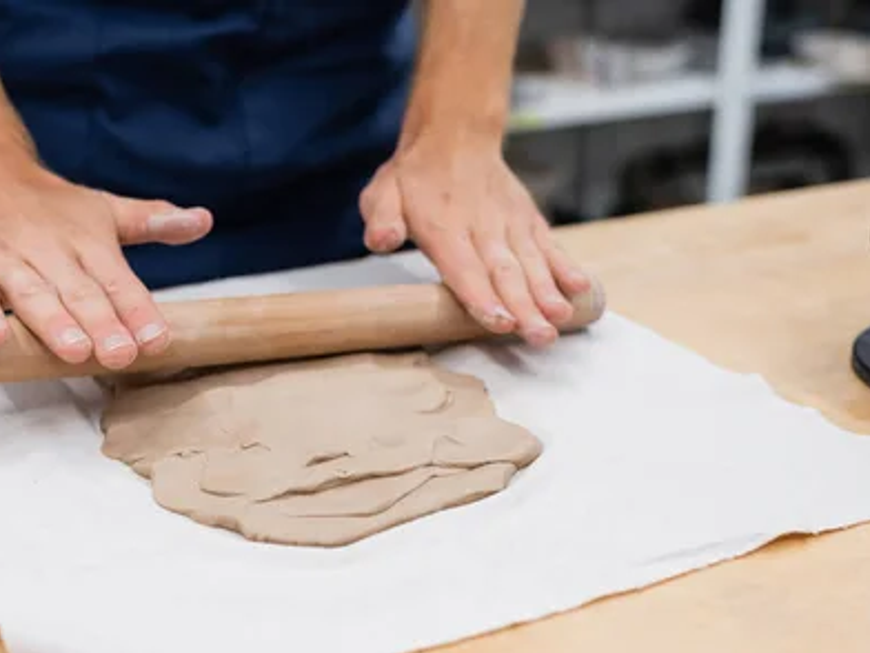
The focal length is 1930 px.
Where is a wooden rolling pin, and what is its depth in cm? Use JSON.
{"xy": [225, 332], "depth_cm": 111.6}
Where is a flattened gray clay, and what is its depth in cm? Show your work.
Position in the image: (316, 445)
Endpoints: (103, 449), (538, 445)
Span in pixels = √((538 − 103)² + (449 − 445)²) = 435 px
Actual span ≈ 23.8 cm
Depth = focal length × actual span / span in pixels = 1930 × 23.8 / 435 = 105.6 cm
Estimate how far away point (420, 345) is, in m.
1.190
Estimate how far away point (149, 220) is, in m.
1.176
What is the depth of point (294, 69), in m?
1.359
